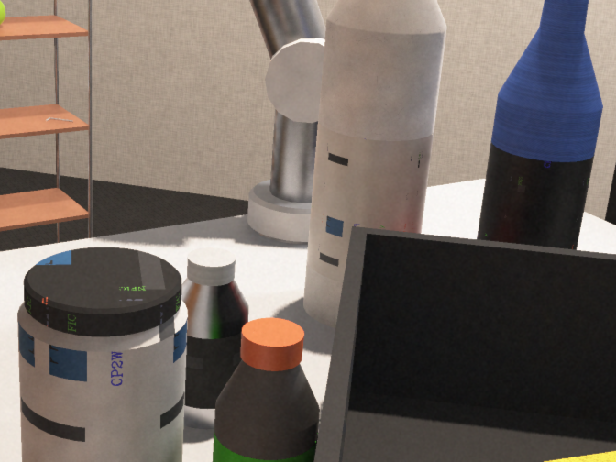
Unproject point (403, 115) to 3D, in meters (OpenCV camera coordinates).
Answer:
(0.069, -0.083, 0.744)

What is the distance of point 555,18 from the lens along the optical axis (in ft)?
2.412

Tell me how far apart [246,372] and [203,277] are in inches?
5.84

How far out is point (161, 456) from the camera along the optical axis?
20.63 inches

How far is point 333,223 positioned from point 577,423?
0.226 metres

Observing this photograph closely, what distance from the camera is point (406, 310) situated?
0.688 m

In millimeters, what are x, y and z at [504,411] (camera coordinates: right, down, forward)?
(133, 122, 706)

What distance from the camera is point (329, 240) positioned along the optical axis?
2.585ft

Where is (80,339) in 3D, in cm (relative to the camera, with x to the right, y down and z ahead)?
(-10.7, 5.1, 48.5)

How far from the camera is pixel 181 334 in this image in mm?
515

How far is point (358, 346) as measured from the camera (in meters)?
0.701

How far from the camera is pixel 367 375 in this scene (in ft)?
2.324

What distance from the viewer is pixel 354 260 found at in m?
0.628

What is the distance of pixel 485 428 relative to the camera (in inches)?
26.88

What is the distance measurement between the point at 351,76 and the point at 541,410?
0.871ft

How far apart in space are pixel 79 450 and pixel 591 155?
17.43 inches

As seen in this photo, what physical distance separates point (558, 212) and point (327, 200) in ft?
0.557
